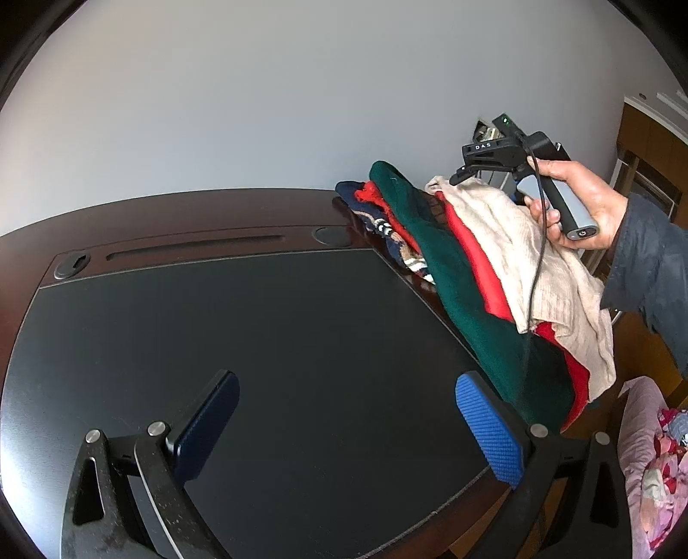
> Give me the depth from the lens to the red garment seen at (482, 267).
28.9 centimetres
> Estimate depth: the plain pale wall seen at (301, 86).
38.8 centimetres
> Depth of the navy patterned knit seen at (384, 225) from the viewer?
39.1 centimetres
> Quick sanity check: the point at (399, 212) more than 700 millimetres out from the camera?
no
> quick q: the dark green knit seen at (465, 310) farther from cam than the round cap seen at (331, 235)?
no
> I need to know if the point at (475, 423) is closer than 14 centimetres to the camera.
yes
